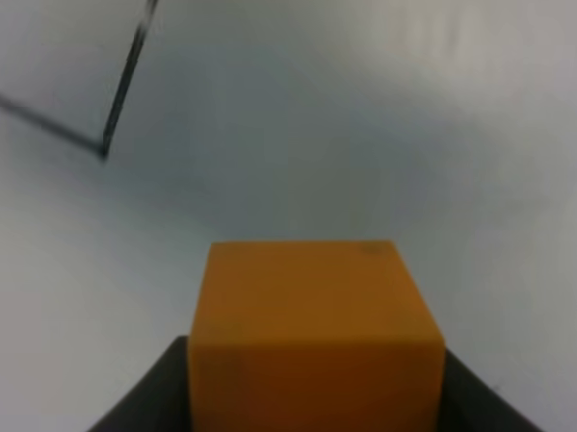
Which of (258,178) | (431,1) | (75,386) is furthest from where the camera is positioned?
(75,386)

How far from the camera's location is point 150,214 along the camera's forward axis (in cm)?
20.5

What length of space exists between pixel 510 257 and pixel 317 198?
0.07 metres

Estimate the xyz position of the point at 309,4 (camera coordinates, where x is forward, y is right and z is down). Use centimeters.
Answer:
(17.2, 0.6, -6.2)

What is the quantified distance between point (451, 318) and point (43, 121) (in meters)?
0.15

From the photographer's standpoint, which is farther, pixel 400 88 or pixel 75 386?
pixel 75 386

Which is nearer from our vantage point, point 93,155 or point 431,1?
point 431,1

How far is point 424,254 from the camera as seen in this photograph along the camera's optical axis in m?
0.20

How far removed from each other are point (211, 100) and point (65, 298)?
9.8cm

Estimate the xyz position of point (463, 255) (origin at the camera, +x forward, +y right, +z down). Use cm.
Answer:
(19.8, 5.9, 1.3)

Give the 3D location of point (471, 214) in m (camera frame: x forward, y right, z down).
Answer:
(0.192, 0.060, -0.001)

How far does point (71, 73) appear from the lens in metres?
0.19

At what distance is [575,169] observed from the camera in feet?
0.60

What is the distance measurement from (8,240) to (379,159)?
0.14m

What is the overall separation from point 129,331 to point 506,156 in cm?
15.0

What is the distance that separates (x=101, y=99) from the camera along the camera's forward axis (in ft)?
0.63

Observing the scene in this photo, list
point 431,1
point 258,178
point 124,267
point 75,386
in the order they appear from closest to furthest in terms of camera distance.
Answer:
point 431,1 < point 258,178 < point 124,267 < point 75,386

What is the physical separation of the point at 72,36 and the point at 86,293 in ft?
0.31

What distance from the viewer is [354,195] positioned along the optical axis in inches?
7.63

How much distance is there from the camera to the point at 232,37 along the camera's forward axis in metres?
0.18

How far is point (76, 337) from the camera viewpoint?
0.23 m

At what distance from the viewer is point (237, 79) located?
18.3 centimetres
